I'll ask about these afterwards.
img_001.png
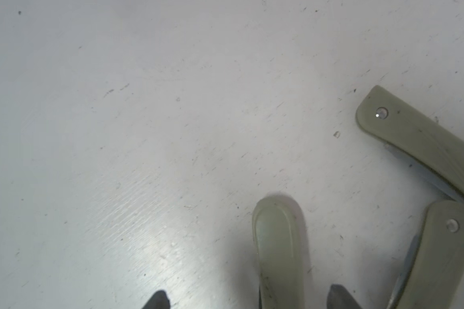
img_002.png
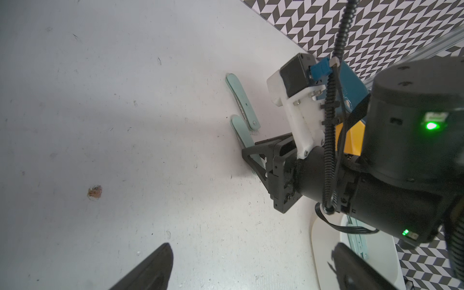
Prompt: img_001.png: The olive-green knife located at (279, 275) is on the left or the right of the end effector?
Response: right

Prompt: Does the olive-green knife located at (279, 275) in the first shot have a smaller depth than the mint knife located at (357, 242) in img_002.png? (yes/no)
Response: Yes

